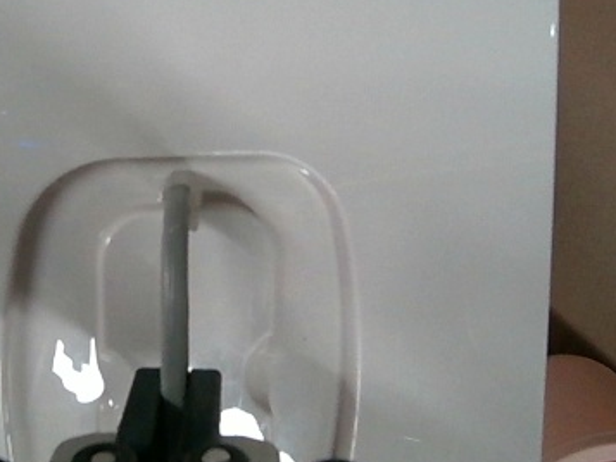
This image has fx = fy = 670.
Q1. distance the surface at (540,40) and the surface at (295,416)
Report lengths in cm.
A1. roughly 13.3 centimetres

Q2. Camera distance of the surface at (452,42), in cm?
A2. roughly 19.8 centimetres

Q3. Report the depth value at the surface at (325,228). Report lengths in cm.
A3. roughly 20.2 centimetres

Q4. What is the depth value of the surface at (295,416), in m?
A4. roughly 0.209 metres

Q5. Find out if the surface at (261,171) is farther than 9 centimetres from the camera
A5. yes

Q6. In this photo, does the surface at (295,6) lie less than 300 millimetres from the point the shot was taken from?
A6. yes

